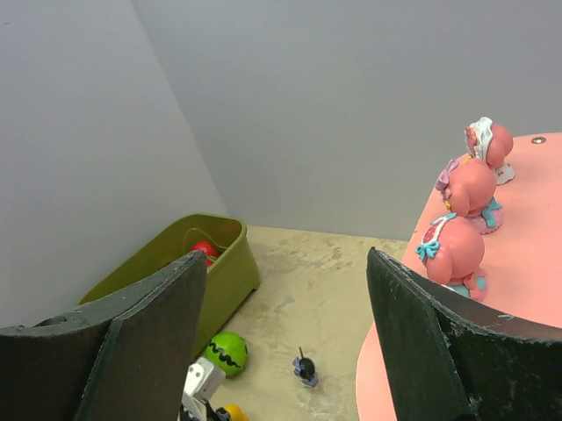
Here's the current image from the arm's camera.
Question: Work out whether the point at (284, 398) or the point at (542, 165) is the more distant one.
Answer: the point at (284, 398)

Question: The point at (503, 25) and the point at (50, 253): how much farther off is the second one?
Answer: 228 mm

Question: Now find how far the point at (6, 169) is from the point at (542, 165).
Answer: 867 mm

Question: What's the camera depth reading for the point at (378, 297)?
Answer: 131 mm

